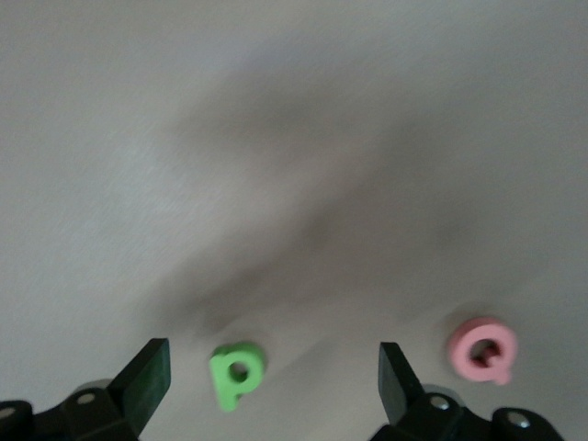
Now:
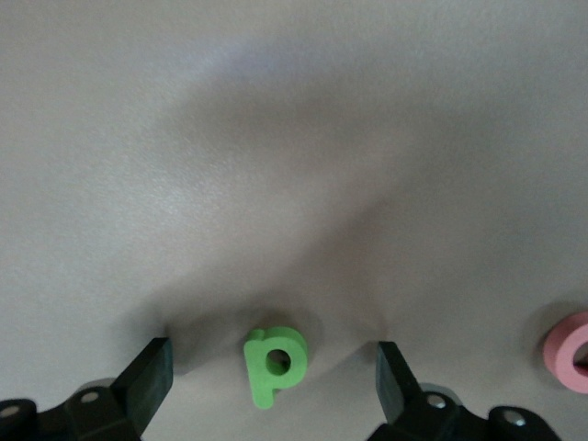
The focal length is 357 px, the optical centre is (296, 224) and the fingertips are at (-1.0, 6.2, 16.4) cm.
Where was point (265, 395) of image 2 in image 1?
[228, 400]
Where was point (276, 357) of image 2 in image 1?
[237, 367]
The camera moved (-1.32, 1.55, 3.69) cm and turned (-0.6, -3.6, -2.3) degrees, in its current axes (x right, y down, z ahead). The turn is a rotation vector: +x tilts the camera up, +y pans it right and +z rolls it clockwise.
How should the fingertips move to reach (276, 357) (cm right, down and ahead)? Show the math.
Same point in image 1: (237, 367)
Lens distortion: small
With the camera's turn undone = (237, 367) rotated by (0.6, 3.6, 2.3) degrees = (255, 359)
Shift in x = 255 - 276 = -21 px
Pixels from centre = 255 - 296 = -41 px
Depth = (focal length * move right - pixels from centre * move ahead) / shift = (357 * (-1.32) - (-41) * 3.69) / (-21) = (-471.24 - (-151.29)) / (-21) = -319.95 / (-21) = 15.2 cm
Right of the camera = (x - centre x) * depth / focal length = (276 - 296) * 15.2 / 357 = -0.9 cm
Down from the camera = (y - centre y) * depth / focal length = (357 - 224) * 15.2 / 357 = 5.7 cm
From the fingertips = (right, down, depth) - fingertips = (-0.9, 5.7, 15.2) - (-1.0, 6.2, 16.4) = (0.1, -0.5, -1.2) cm
Between the fingers? yes
